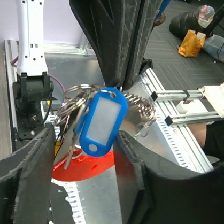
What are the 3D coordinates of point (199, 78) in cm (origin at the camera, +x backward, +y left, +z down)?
(-278.4, -110.9, -43.1)

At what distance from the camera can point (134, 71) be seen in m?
0.125

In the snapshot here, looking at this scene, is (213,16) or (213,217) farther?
(213,16)

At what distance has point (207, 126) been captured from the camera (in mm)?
946

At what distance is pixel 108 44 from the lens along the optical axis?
0.127 m

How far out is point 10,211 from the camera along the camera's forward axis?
0.058 metres

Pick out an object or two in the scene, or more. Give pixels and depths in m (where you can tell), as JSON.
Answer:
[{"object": "blue tag", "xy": [102, 118], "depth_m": 0.128}, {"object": "chain", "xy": [142, 107]}, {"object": "keyring", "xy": [74, 102]}, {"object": "thin silver key", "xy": [74, 139], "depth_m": 0.137}]

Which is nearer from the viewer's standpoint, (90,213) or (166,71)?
(90,213)

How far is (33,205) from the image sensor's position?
0.275 ft

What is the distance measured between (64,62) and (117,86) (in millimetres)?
674

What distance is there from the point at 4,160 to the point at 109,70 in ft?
0.249

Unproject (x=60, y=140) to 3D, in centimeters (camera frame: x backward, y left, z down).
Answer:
(-13.8, 3.5, 1.9)

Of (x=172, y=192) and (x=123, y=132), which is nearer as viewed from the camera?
(x=172, y=192)

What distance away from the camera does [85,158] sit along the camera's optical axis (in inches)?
6.32

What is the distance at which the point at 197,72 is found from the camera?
9.437 feet

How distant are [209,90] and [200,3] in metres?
4.546

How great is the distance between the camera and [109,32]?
0.410 ft

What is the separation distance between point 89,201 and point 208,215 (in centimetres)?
49.2
